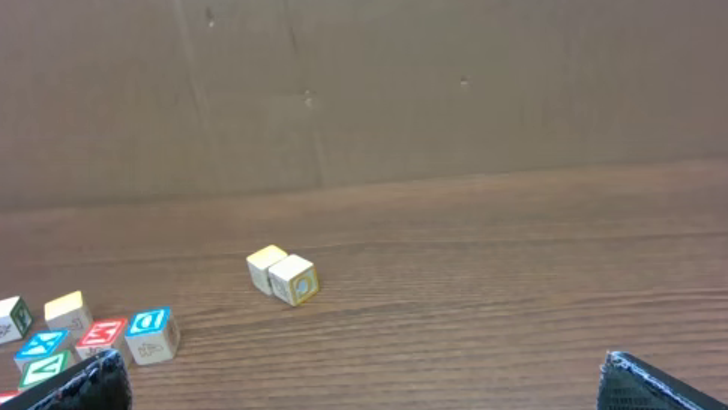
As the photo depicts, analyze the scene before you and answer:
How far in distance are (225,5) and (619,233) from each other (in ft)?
1.63

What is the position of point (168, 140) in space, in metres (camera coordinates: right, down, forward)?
(-0.269, -0.089, 0.666)

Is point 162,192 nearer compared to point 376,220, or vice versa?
point 376,220

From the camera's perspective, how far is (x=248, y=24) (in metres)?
0.58

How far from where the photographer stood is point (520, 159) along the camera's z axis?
0.61 metres

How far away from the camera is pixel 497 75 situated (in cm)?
56.6

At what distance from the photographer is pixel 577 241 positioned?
46.2cm

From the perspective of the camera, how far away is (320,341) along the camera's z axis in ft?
1.27

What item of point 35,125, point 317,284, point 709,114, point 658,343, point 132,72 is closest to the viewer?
point 658,343

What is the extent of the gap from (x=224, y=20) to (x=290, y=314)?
0.37 m

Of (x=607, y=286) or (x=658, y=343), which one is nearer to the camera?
(x=658, y=343)

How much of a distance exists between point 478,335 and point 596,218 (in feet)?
0.69

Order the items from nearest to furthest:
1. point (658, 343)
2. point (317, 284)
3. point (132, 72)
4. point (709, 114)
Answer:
point (658, 343)
point (317, 284)
point (709, 114)
point (132, 72)

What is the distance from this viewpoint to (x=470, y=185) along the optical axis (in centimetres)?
60.3

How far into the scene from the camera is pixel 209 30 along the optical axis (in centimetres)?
59.0

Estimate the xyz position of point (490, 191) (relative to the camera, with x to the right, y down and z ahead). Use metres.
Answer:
(0.150, -0.016, 0.583)

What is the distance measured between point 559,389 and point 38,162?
756 mm

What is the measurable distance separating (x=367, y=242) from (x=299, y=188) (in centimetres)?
18.6

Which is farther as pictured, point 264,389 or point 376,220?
point 376,220

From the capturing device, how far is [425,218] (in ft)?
1.78

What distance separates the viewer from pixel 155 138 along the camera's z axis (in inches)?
26.31

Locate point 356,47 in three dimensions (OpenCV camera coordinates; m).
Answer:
(-0.009, -0.187, 0.574)

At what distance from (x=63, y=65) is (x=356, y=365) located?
22.49 inches
